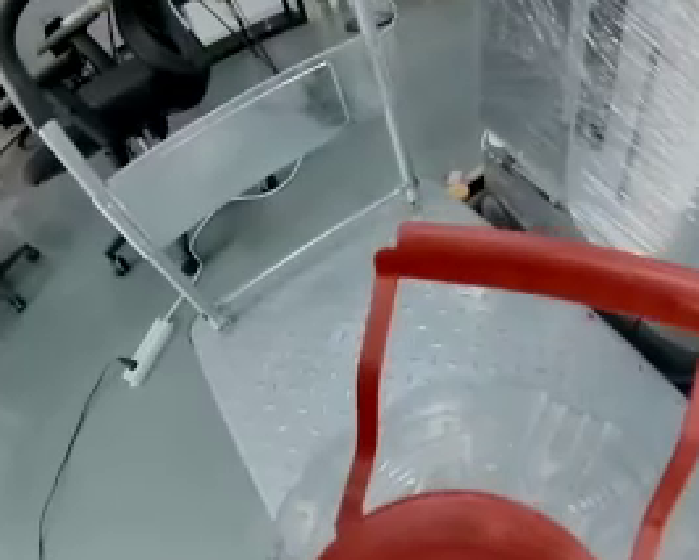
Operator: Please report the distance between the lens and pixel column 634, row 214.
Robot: Depth: 50.2 centimetres.
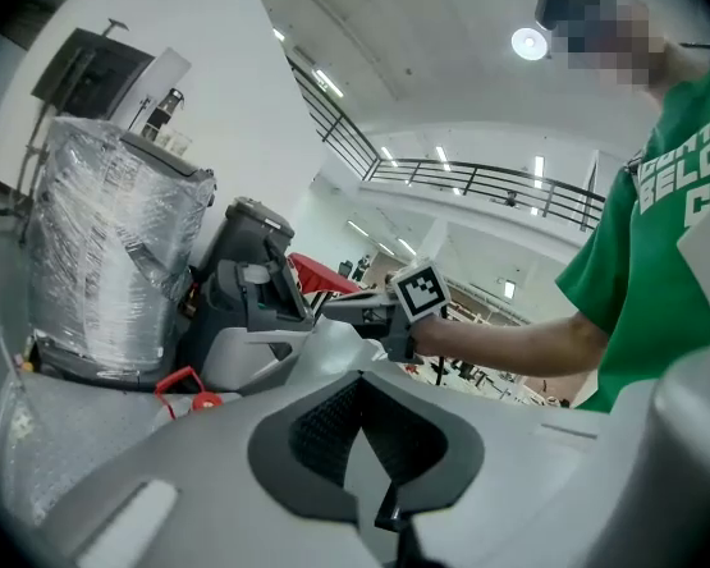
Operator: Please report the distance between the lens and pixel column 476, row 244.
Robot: Depth: 356.1 centimetres.
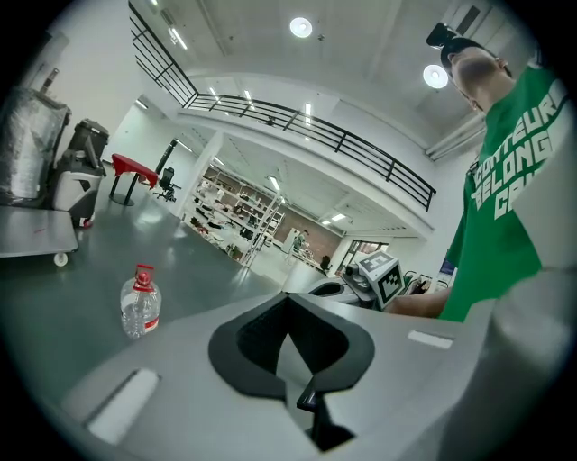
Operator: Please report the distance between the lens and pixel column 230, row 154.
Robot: Depth: 467.1 centimetres.
